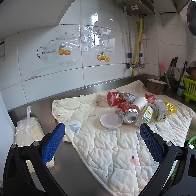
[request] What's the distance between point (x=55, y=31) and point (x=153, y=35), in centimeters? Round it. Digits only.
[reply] 80
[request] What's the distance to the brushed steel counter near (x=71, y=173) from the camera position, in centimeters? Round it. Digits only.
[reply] 19
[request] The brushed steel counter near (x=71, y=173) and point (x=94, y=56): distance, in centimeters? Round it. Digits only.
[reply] 55
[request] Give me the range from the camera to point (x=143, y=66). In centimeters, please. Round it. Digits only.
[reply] 68
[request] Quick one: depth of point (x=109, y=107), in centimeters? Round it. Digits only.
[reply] 51
